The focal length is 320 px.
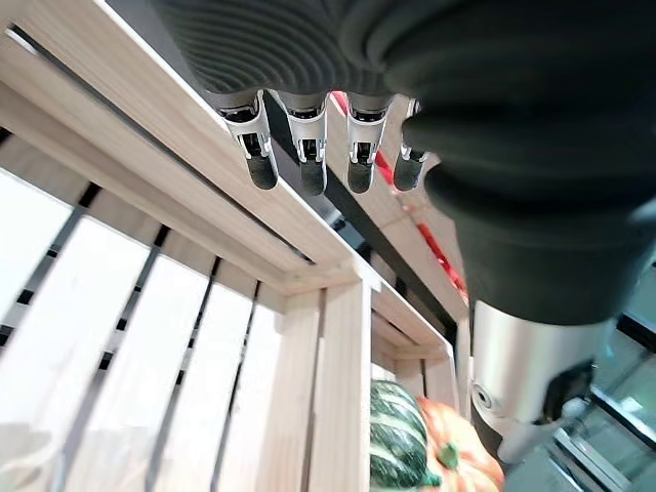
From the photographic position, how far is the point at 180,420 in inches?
13.25

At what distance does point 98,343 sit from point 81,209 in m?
0.13

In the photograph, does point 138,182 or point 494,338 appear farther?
point 138,182

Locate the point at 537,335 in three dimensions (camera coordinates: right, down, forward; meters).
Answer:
(0.043, 0.015, 0.069)

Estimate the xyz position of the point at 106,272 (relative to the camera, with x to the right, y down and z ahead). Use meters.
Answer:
(-0.218, 0.007, 0.307)

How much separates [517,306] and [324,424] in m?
0.37

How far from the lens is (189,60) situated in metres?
0.08

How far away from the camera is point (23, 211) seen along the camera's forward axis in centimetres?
26.3

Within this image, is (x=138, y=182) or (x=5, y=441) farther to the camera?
(x=138, y=182)

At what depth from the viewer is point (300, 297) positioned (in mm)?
496

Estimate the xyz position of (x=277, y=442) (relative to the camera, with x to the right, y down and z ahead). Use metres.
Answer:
(-0.072, 0.219, 0.401)

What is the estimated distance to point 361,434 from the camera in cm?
35.5

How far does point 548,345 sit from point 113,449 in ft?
1.15

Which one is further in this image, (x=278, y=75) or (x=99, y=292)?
(x=99, y=292)

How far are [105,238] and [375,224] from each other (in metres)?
0.33

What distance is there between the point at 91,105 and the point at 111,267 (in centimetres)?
14.3

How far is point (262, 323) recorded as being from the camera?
18.01 inches

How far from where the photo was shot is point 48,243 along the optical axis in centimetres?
27.4

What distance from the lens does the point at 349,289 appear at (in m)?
0.46

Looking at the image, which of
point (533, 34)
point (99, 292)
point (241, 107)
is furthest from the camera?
point (99, 292)

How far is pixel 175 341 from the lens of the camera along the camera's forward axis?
13.74 inches

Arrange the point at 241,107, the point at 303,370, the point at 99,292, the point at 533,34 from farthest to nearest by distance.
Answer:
1. the point at 303,370
2. the point at 99,292
3. the point at 241,107
4. the point at 533,34

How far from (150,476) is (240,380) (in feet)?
0.42
